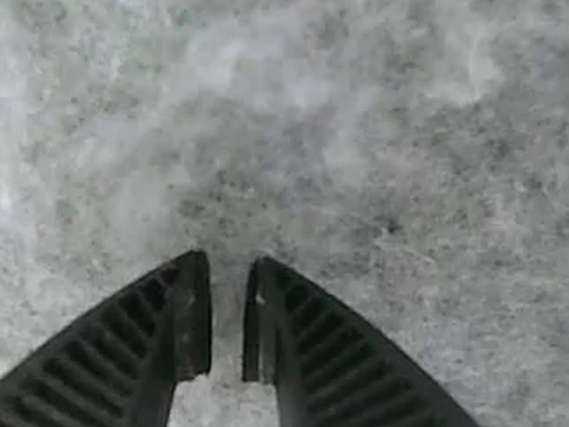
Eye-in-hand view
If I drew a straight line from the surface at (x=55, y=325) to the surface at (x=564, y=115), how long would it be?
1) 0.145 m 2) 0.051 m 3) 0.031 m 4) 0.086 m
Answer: 4
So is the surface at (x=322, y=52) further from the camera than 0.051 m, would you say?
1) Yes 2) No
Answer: 1
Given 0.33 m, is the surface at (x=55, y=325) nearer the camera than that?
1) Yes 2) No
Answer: 1
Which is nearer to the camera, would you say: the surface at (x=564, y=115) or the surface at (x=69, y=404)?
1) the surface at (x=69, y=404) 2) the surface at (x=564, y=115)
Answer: 1
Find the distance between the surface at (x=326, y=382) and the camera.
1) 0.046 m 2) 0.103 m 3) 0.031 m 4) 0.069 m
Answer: 2
